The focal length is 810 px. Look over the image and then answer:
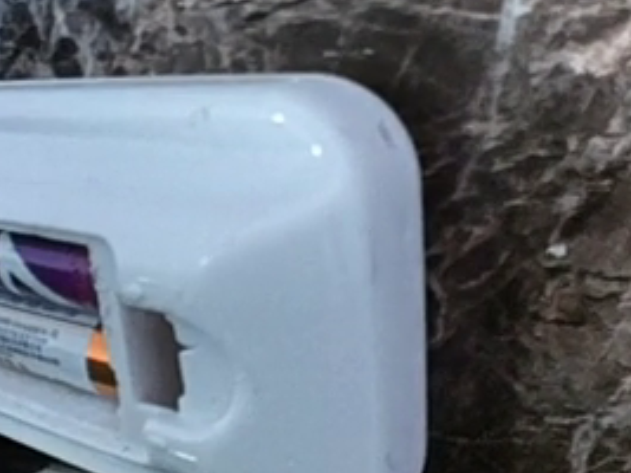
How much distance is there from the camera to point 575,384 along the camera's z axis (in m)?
0.079

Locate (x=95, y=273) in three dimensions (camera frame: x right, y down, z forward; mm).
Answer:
(-21, 4, 76)

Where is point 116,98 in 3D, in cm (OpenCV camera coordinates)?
(-1.9, -1.3, 7.7)

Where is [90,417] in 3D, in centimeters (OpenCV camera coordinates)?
(-2.5, 2.1, 8.9)

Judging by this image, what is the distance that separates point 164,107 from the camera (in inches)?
2.89

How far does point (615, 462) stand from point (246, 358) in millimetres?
41

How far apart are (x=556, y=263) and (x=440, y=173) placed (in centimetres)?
1.4

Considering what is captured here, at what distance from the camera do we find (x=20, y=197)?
0.264 ft

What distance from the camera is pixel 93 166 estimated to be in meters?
0.076

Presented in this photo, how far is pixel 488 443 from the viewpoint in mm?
86

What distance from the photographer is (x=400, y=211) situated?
69mm

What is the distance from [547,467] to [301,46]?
52mm

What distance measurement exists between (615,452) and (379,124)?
43 mm

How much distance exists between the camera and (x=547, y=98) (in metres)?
0.071

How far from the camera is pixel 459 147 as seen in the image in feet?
0.253

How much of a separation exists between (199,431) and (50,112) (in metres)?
0.036

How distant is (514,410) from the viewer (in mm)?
84
